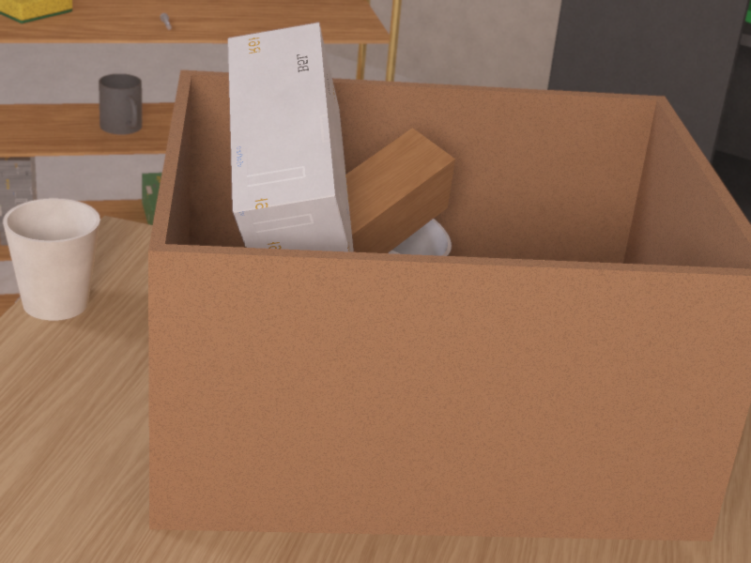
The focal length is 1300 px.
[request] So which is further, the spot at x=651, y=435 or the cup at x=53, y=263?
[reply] the cup at x=53, y=263
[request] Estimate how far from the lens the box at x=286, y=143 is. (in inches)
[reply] about 34.1 inches
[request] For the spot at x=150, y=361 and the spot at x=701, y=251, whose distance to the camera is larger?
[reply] the spot at x=701, y=251
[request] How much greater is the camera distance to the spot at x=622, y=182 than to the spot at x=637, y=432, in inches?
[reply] about 9.1 inches
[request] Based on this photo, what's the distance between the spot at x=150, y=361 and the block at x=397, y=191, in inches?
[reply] about 9.4 inches
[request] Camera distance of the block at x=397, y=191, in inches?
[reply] about 37.8 inches
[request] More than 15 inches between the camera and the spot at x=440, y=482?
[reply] yes
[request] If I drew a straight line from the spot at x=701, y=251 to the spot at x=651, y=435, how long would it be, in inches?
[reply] about 6.1 inches
